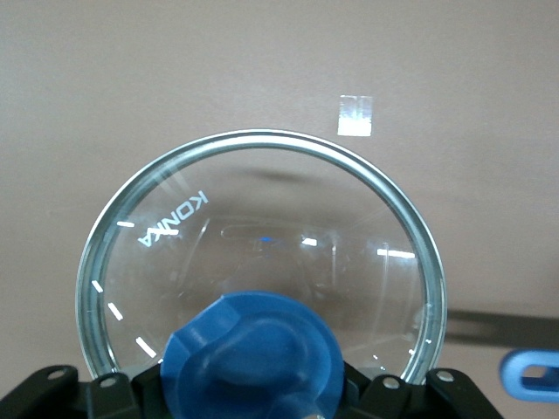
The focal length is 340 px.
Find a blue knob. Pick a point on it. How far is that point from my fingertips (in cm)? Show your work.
Where the fingertips would meet: at (261, 341), depth: about 16.4 cm
Blue knob: at (257, 357), depth: about 10.9 cm
Ahead = object depth - fingertip depth = 10.9 - 16.4 = -5.5 cm
Right of the fingertips: about 0.2 cm
Down from the fingertips: about -1.6 cm
Total distance = sqrt(ahead^2 + right^2 + down^2) = sqrt((-5.5)^2 + 0.2^2 + (-1.6)^2) = 5.7 cm
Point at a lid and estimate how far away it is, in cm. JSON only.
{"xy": [276, 211], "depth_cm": 26.0}
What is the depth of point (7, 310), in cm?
27.9
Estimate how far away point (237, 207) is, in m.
0.26
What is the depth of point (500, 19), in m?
0.25
